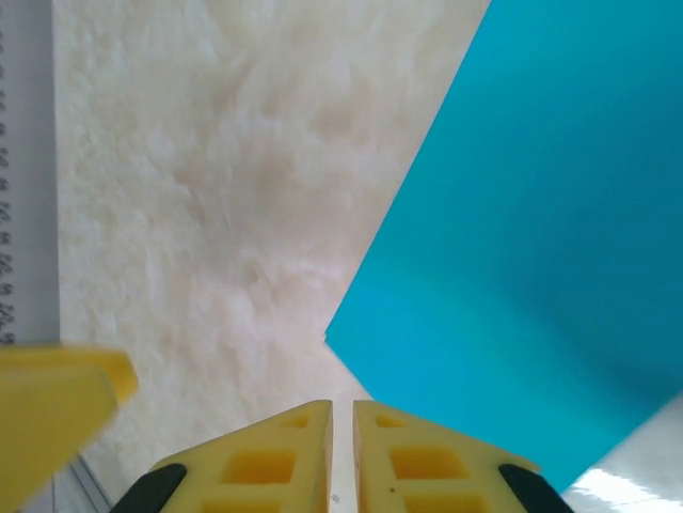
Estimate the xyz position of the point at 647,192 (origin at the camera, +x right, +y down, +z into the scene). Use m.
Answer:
(0.074, -0.016, 0.101)

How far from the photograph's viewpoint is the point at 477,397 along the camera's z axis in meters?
0.133

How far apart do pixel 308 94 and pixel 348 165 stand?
0.038 m

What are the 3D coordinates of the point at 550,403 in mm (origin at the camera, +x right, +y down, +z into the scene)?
(59, 40, 118)

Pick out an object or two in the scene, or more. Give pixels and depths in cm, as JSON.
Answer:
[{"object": "paper", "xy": [534, 235], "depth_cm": 11.9}]

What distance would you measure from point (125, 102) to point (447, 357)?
0.956 feet

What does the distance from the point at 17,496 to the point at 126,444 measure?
292 mm

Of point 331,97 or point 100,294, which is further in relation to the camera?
point 100,294

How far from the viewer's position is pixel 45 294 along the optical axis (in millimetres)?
461

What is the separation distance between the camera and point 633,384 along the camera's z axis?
0.342 feet

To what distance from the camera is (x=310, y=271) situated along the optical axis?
181 millimetres

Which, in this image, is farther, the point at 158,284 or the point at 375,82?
the point at 158,284

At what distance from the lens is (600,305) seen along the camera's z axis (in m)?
0.108

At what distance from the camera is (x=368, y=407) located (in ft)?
0.275

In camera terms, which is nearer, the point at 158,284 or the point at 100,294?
the point at 158,284

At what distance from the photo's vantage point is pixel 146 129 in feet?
0.919

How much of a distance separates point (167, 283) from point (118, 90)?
15.4cm

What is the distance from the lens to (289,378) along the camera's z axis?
0.195 m
